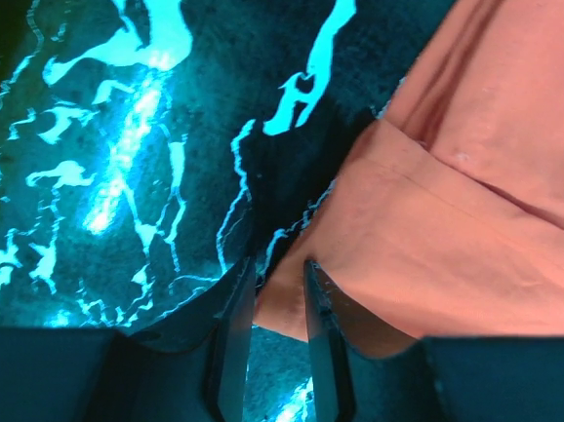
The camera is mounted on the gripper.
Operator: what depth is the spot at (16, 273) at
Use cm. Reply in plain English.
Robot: The spot at (16, 273) is at a depth of 14.8 cm.
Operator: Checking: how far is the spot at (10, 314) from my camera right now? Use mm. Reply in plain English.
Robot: From the lens, the spot at (10, 314) is about 154 mm away.
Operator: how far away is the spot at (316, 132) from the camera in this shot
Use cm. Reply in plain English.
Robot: The spot at (316, 132) has a depth from the camera of 13.9 cm.
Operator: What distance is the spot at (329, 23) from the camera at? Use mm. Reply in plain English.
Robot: The spot at (329, 23) appears at a camera distance of 127 mm.
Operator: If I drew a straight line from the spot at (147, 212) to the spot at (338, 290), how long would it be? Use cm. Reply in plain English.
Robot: Between the spot at (147, 212) and the spot at (338, 290), the distance is 7.8 cm.
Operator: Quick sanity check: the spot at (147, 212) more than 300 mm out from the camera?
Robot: no
